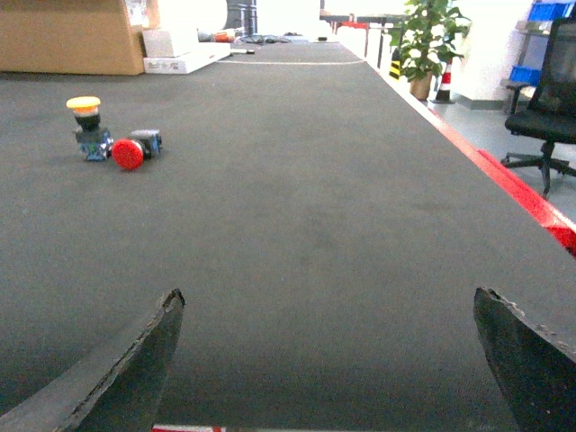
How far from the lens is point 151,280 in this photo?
0.935ft

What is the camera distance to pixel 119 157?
1.488 feet

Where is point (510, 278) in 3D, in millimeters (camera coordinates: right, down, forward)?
(174, 45, 293)

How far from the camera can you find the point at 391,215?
377 mm

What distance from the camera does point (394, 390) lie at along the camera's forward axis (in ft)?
0.721

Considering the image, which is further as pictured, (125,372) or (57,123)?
(57,123)

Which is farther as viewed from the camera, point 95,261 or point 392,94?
point 392,94

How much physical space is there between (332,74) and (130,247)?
3.373ft

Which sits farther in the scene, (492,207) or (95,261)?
(492,207)

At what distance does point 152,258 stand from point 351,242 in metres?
0.175

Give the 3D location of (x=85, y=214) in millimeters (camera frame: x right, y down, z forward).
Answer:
(-216, -9, 370)

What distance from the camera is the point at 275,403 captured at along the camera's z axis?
8.43 inches

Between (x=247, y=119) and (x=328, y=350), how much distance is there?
561 millimetres

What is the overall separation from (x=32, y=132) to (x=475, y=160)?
70.5 centimetres

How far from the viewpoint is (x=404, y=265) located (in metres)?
0.304

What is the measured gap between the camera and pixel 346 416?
0.210m

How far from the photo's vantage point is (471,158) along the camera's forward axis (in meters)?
0.534

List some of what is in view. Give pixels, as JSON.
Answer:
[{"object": "office chair", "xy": [551, 85]}]
